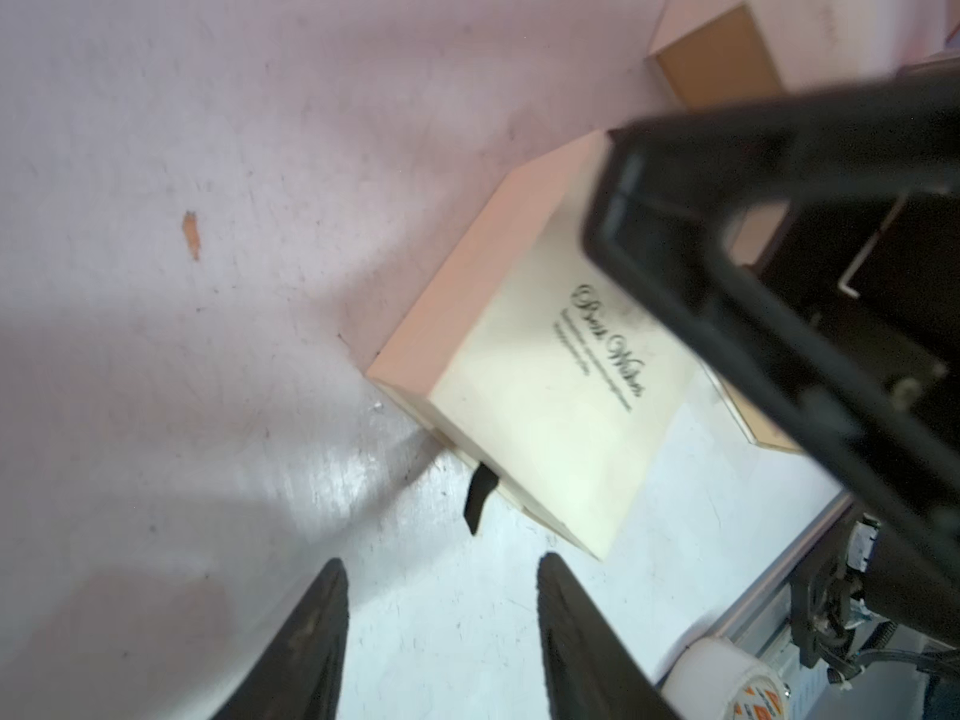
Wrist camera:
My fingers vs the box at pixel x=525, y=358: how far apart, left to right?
0.8 in right.
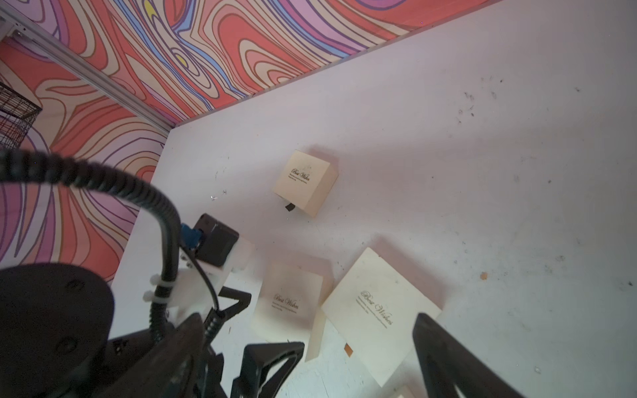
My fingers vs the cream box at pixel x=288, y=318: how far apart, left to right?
1.0 in left.
